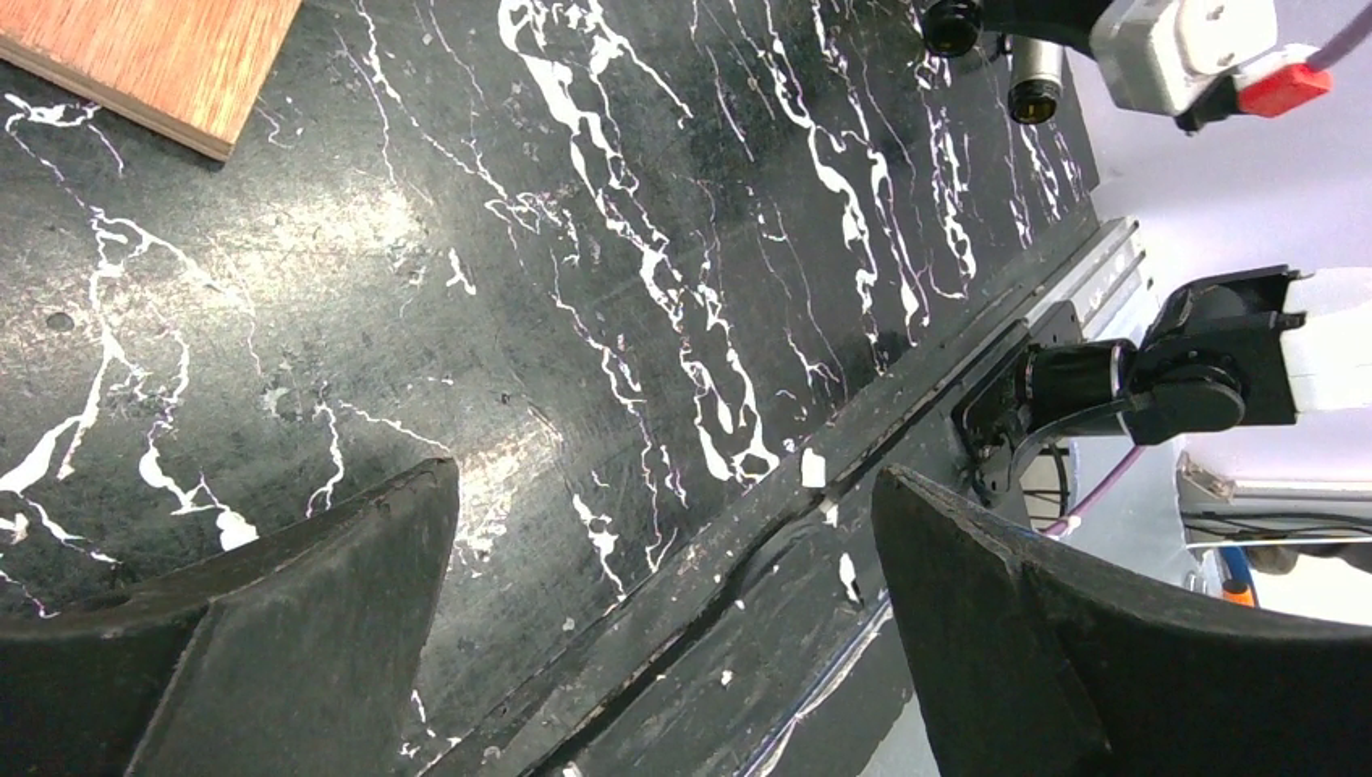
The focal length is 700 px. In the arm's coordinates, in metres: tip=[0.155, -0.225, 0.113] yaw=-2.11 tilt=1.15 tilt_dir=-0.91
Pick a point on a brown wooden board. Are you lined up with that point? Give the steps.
Brown wooden board: at (164, 57)
Going straight down, the gripper lands at: (463, 482)
Offset right in the image ≈ -0.091 m
Offset up in the image ≈ 0.103 m
Image right, in the arm's axes = (cos(yaw), sin(yaw)) = (cos(-2.11), sin(-2.11)) = (-0.513, -0.858)
Image up, in the arm's axes = (-sin(yaw), cos(yaw)) = (0.858, -0.513)
Move = offset right × image right + offset up × image up = -0.091 × (-0.513, -0.858) + 0.103 × (0.858, -0.513) = (0.135, 0.025) m
Goal = tip + move = (0.155, -0.225) + (0.135, 0.025) = (0.290, -0.200) m
Distance to move = √(0.135² + 0.025²) = 0.137 m
Lined up (within 0.02 m)? 0.137 ≥ 0.02, so no
